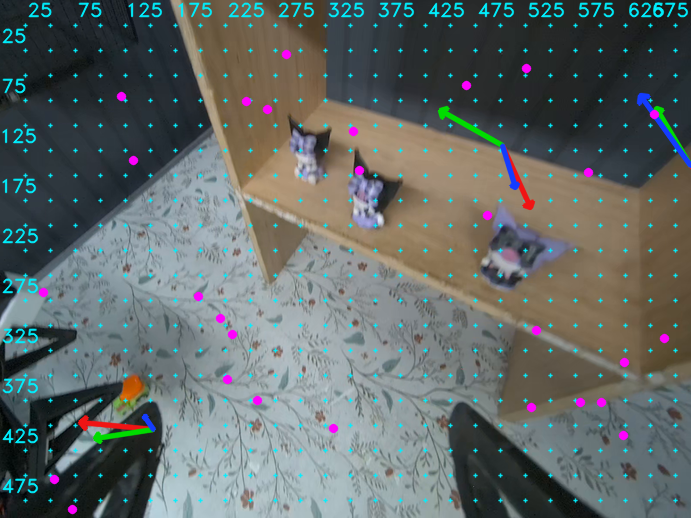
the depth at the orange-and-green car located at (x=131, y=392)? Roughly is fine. 36 cm or so.
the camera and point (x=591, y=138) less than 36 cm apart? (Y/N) N
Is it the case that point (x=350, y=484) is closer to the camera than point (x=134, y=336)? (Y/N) Y
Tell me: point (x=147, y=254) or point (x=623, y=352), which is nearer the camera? Point (x=623, y=352) is in front.
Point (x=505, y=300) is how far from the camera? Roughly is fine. Looks like 27 cm.
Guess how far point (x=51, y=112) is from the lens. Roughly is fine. 45 cm or so.
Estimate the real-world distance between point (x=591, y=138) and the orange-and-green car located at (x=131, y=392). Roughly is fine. Somewhere around 76 cm.
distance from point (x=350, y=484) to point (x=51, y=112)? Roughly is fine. roughly 75 cm
